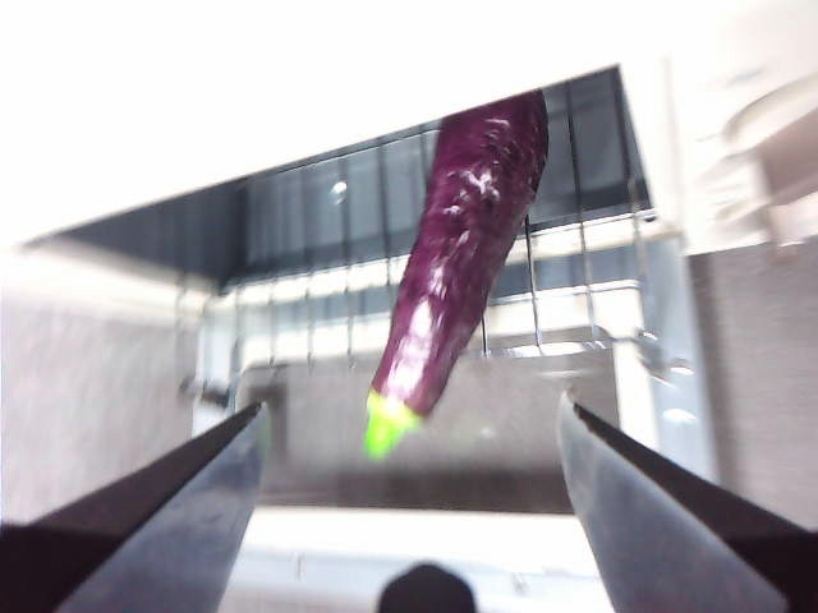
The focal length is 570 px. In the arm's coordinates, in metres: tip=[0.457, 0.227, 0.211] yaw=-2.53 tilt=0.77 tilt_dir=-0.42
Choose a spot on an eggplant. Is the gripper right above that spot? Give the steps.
Eggplant: at (456, 261)
Spot straight below the gripper: (580, 446)
Offset right in the image ~ -0.019 m
Offset up in the image ~ 0.065 m
Image right, in the arm's axes = (cos(yaw), sin(yaw)) = (cos(-2.53), sin(-2.53)) = (-0.819, -0.574)
Image up, in the arm's axes = (-sin(yaw), cos(yaw)) = (0.574, -0.819)
Move = offset right * image right + offset up * image up = -0.019 * (-0.819, -0.574) + 0.065 * (0.574, -0.819) = (0.053, -0.042) m
Target = tip + move = (0.457, 0.227) + (0.053, -0.042) = (0.510, 0.185) m
Length of the move = sqrt(0.053**2 + (-0.042)**2) = 0.068 m
Lined up (within 0.02 m)? 0.068 >= 0.02, so no
